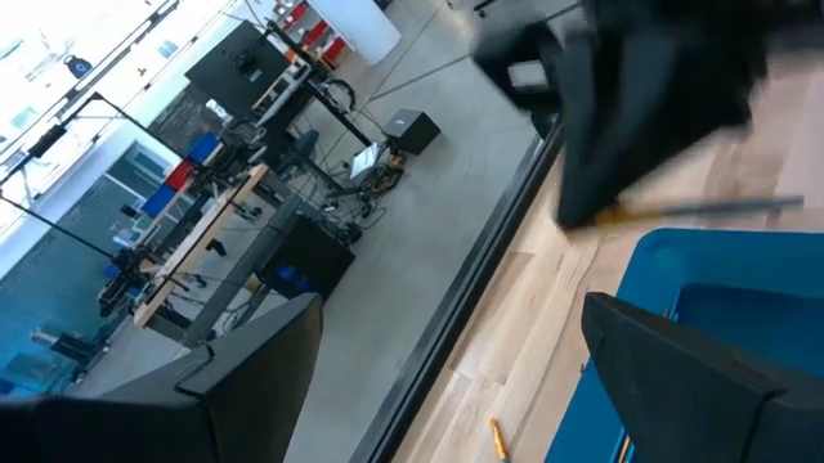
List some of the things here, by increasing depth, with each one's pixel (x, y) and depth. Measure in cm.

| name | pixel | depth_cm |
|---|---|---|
| blue bin | [761, 293] | 32.6 |
| wooden workbench | [519, 359] | 44.5 |
| wooden workbench | [180, 263] | 262.1 |
| black box | [308, 260] | 280.5 |
| black monitor | [238, 71] | 295.9 |
| black box | [411, 130] | 326.7 |
| black office chair | [292, 165] | 345.7 |
| blue bin | [205, 144] | 357.0 |

